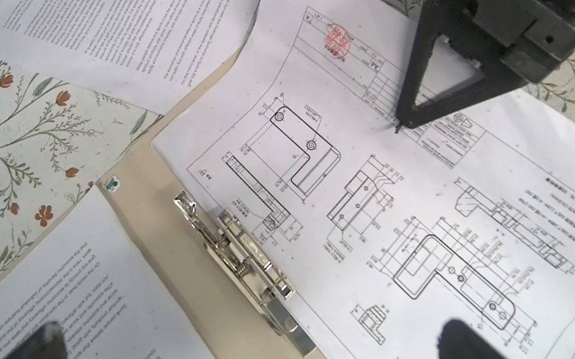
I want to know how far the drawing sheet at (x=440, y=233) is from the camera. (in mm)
It's roughly 279 millimetres from the lens.
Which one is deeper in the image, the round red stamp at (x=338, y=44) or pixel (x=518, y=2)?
My answer is the round red stamp at (x=338, y=44).
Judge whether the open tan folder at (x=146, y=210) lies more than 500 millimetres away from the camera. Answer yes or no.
no
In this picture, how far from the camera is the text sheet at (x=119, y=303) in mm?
Maybe 286 millimetres.
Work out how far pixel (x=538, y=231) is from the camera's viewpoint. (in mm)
Roughly 275 millimetres.
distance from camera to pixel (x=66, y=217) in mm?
Looks like 310 millimetres.
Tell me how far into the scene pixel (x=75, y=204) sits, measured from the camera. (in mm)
The camera is 312 millimetres from pixel (x=75, y=204).
